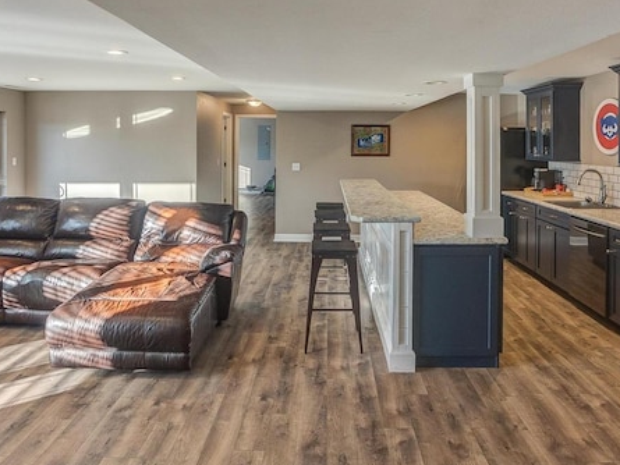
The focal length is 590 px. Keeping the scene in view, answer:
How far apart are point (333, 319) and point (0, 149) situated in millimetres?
5798

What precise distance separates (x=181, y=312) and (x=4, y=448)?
1209 mm

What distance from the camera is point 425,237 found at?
12.6ft

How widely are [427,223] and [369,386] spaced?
4.46 feet

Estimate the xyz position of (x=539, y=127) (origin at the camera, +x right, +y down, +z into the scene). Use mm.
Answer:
(2644, -1211, 6684)

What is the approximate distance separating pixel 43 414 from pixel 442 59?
3.01m

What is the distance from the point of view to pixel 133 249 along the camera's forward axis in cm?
521

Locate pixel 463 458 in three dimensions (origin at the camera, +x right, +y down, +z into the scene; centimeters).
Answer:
(70, 104, 273)

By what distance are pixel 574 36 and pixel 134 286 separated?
3.17 meters

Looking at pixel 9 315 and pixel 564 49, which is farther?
pixel 9 315

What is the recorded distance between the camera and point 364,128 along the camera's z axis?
8.71m

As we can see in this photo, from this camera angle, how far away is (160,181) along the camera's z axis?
850cm

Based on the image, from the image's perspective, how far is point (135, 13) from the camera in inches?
93.1

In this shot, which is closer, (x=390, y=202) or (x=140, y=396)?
(x=140, y=396)

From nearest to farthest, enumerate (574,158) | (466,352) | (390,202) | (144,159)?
(466,352)
(390,202)
(574,158)
(144,159)

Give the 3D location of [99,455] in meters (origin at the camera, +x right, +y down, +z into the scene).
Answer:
(-0.97, 1.03, 2.76)

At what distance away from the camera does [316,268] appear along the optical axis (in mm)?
4178

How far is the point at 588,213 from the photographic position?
16.3ft

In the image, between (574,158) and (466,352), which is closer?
(466,352)

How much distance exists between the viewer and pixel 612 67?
16.2 feet

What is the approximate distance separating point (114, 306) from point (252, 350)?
100 centimetres

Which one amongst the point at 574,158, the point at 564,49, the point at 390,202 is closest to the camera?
the point at 564,49

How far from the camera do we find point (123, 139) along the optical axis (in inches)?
334
